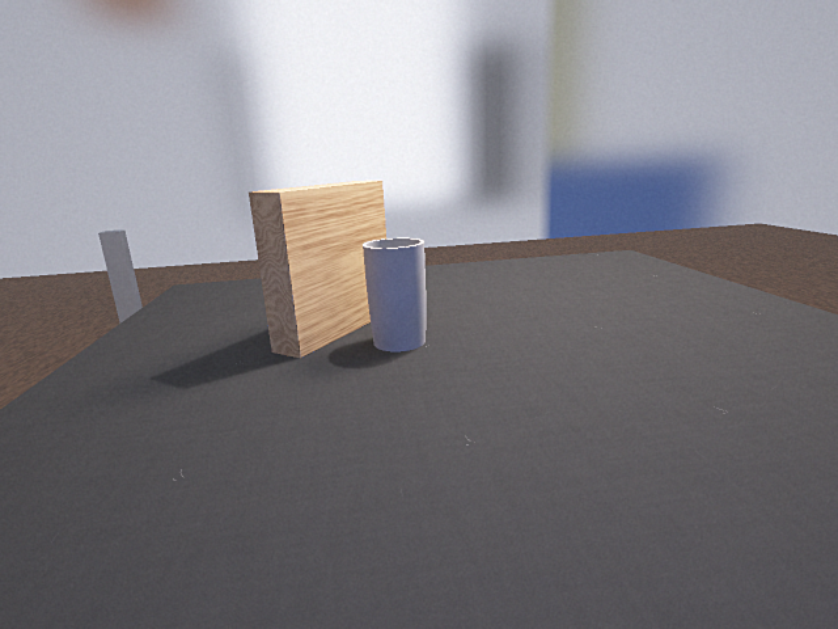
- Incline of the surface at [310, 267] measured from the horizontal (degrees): 90
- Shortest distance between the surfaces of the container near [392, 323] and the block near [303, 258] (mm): 34
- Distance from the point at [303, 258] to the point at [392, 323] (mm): 96
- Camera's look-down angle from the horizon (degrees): 18
